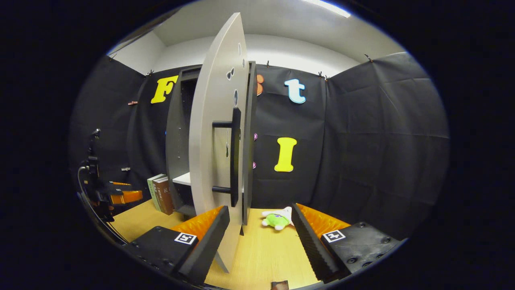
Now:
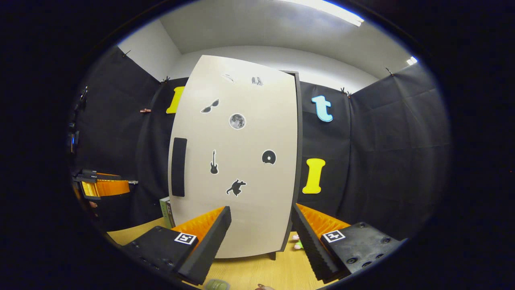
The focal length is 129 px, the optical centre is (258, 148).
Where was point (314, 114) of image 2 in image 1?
[286, 96]
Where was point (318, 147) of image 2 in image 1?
[289, 127]
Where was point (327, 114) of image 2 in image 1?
[300, 96]
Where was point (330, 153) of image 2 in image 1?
[302, 133]
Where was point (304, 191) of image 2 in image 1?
[276, 168]
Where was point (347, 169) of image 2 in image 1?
[321, 149]
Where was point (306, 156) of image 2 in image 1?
[276, 135]
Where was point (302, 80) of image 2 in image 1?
[277, 65]
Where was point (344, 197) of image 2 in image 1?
[318, 177]
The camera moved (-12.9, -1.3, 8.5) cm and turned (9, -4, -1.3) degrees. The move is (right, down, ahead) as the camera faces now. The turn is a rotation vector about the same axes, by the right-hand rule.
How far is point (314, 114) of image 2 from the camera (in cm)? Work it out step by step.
Match in image 1: (286, 96)
Lens distortion: too large to triangulate
Depth by eye: about 90.2 cm
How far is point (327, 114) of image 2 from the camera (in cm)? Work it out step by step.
Match in image 1: (300, 96)
Lens distortion: too large to triangulate
Depth by eye: about 90.2 cm
